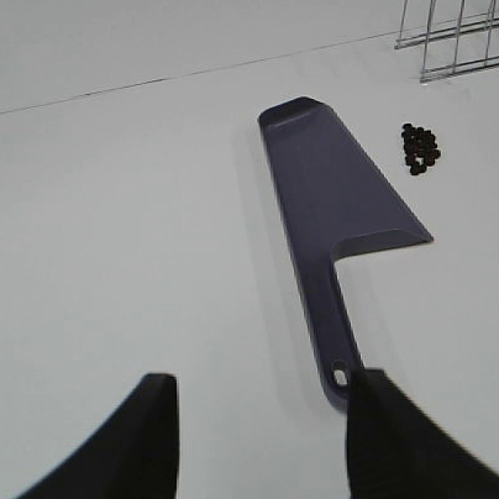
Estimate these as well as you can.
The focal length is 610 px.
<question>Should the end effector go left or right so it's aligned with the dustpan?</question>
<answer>right</answer>
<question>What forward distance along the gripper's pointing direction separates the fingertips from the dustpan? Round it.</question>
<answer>about 16 inches</answer>
